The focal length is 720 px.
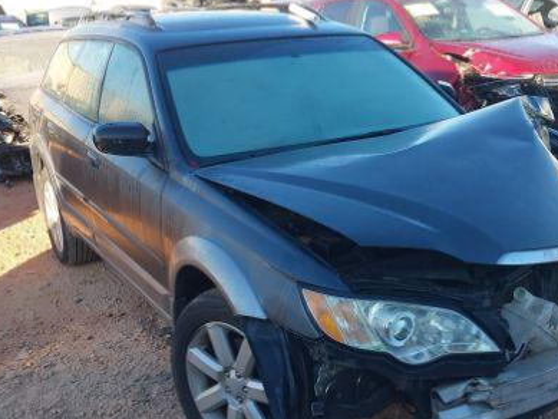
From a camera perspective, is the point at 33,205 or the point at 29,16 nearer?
the point at 33,205

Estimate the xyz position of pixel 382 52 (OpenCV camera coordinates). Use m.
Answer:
(0.60, -0.91, 4.20)

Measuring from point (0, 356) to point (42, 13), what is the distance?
70.1ft

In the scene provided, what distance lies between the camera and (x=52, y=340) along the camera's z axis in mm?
4434

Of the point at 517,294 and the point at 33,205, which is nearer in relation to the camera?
the point at 517,294

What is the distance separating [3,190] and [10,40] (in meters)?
2.35

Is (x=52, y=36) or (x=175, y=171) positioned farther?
(x=52, y=36)

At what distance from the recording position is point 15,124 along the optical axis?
26.9 ft

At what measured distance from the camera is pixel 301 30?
4055 millimetres

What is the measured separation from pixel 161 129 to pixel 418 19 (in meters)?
5.51

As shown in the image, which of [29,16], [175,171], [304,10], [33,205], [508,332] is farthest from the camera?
[29,16]

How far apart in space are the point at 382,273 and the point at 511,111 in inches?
47.6

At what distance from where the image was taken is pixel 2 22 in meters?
15.3

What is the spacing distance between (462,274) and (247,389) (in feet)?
3.10

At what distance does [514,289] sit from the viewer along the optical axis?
2.64 meters

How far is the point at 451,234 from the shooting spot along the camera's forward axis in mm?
2459

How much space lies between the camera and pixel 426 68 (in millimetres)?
7638

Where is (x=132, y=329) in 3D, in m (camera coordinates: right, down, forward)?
(-0.89, 0.73, 4.45)

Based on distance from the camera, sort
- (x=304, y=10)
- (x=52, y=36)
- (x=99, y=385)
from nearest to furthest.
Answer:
1. (x=99, y=385)
2. (x=304, y=10)
3. (x=52, y=36)

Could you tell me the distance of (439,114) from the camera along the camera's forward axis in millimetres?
3802

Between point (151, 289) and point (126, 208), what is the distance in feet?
1.44

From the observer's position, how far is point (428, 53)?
773 centimetres

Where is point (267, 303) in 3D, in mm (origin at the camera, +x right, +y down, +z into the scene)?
(-40, 336, 2570)
